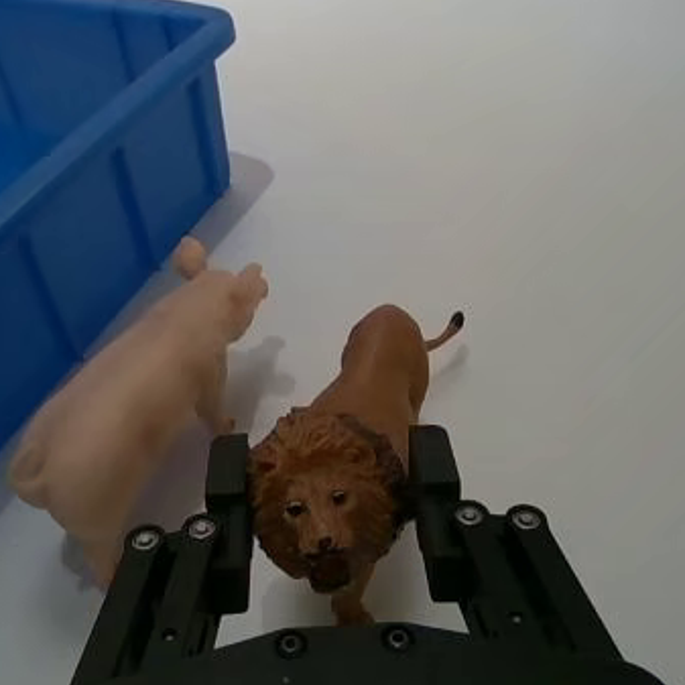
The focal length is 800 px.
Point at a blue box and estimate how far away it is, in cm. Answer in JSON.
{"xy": [100, 224], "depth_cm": 26.1}
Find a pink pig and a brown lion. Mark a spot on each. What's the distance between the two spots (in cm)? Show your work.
Pink pig: pixel (139, 425), depth: about 19.2 cm
Brown lion: pixel (379, 360), depth: about 18.6 cm
Gap across the image: about 5.9 cm
Depth gap = 19.2 - 18.6 = 0.6 cm
Total distance = sqrt(gap across the image^2 + depth gap^2) = sqrt(5.9^2 + 0.6^2) = 5.9 cm
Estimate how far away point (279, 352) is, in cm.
26.9
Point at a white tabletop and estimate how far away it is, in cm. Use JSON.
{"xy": [677, 155], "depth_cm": 33.0}
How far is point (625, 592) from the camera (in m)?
0.20
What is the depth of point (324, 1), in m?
0.46
